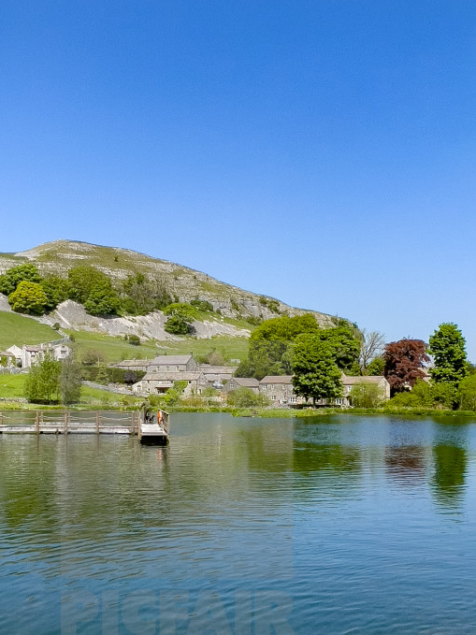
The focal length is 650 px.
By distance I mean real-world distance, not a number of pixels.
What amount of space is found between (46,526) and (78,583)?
682 centimetres

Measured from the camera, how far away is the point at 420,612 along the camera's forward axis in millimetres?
13331

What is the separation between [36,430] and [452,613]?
156 feet

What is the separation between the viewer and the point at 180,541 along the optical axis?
63.0 ft

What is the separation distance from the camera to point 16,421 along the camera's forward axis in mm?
60963

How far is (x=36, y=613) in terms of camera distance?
1231 centimetres

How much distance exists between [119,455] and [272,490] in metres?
16.2

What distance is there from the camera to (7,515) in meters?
22.1

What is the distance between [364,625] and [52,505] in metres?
15.6

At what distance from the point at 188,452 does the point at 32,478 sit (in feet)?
57.9

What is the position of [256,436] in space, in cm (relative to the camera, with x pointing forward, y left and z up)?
(6558, -177, -1262)

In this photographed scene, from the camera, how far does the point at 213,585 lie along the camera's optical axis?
14.8 m

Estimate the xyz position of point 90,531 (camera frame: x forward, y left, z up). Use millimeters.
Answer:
(20076, 4864, -7114)

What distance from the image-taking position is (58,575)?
49.2ft

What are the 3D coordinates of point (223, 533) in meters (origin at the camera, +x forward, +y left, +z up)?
(20.64, 0.51, -7.27)

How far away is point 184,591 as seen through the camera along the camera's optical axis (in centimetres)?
1422

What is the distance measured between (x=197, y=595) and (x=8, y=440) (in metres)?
41.2

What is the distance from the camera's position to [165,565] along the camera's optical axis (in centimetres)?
1643
